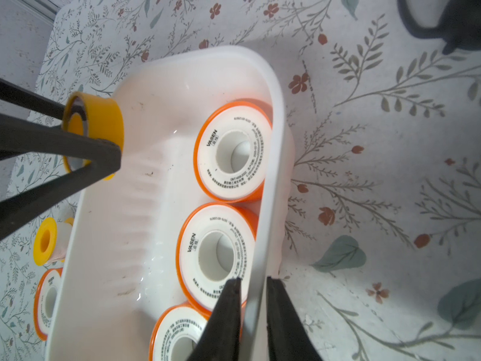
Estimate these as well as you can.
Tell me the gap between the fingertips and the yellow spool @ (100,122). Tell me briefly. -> Something like 125 mm.
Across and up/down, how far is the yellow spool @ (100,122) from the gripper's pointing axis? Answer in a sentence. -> Go 92 mm to the left and 61 mm up.
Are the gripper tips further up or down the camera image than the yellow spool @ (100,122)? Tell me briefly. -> In the camera image, the gripper tips appear further down.
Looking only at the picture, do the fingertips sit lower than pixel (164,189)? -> Yes.
